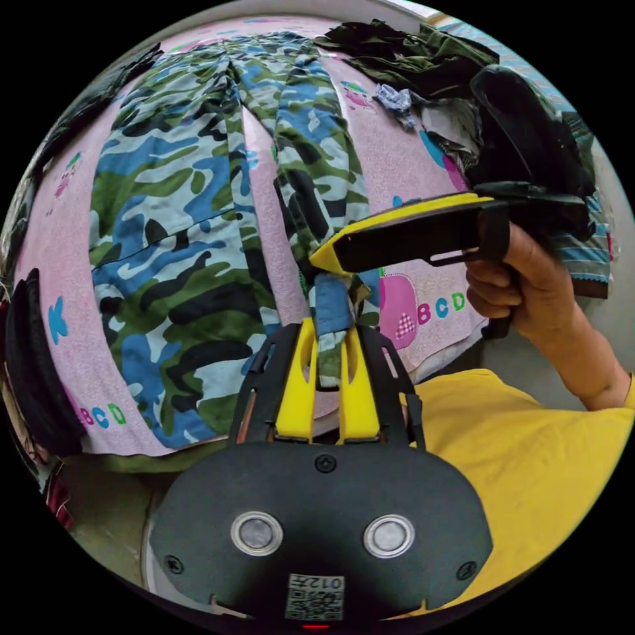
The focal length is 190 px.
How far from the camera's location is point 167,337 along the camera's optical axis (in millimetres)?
190

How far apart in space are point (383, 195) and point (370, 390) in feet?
1.029

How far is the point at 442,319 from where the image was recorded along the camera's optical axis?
0.328m

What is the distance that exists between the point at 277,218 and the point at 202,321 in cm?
15.8

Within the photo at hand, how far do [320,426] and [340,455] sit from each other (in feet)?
0.838

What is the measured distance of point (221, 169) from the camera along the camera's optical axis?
17.8 cm

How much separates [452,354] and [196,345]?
499 millimetres

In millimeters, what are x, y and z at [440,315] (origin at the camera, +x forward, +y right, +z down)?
(324, 240, -14)

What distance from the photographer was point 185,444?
7.69 inches

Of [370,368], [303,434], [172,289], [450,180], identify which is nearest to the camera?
[303,434]

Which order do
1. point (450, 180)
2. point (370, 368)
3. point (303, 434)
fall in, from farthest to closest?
point (450, 180) > point (370, 368) > point (303, 434)

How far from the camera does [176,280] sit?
0.187 m

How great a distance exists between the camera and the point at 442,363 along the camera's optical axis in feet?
1.177

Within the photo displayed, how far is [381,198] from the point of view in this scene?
0.839ft

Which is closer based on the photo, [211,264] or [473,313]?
[211,264]

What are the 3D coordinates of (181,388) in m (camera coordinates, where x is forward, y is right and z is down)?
(0.202, -0.190, 0.090)

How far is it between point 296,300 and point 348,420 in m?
0.181

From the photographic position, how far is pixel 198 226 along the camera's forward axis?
18.6 centimetres

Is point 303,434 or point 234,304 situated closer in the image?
point 303,434

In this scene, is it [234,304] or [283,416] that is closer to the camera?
[283,416]

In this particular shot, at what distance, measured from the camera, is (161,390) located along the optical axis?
0.614ft

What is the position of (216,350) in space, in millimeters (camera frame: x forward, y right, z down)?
(216, -134, 36)

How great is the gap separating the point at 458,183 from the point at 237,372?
2.156 feet
